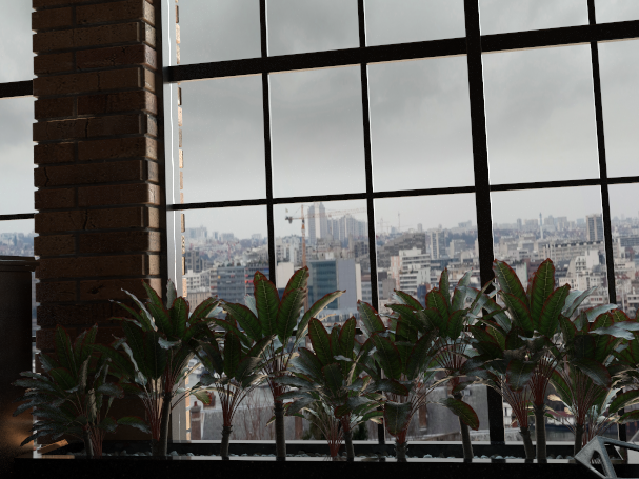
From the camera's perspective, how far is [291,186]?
360cm

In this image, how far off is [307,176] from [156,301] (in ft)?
2.65

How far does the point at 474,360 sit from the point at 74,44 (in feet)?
6.40

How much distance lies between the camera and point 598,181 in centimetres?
337

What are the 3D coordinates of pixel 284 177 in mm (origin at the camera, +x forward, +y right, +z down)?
(3602, -135, -240)

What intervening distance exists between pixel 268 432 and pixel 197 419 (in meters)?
0.29

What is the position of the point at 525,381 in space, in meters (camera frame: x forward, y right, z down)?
(2.67, 0.58, 0.40)

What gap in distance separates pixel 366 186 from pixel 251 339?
73 centimetres

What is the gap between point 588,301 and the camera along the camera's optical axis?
3370 mm

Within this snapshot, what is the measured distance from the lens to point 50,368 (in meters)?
3.16

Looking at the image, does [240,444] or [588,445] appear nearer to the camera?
[588,445]

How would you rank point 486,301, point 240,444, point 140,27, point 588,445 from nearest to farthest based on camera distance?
point 588,445
point 486,301
point 240,444
point 140,27

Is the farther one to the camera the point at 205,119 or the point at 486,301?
the point at 205,119

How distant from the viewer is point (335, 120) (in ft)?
11.7

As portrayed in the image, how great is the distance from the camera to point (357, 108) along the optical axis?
356 cm

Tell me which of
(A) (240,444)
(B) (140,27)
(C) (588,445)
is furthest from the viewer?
(B) (140,27)

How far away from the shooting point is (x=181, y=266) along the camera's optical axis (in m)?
3.67

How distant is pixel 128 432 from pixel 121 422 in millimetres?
270

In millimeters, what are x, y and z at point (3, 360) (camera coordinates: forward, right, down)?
(3298, -1126, 432)

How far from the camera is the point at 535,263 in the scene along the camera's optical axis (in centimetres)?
341

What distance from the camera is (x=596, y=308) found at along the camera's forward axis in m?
3.01

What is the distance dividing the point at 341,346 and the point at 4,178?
1704mm
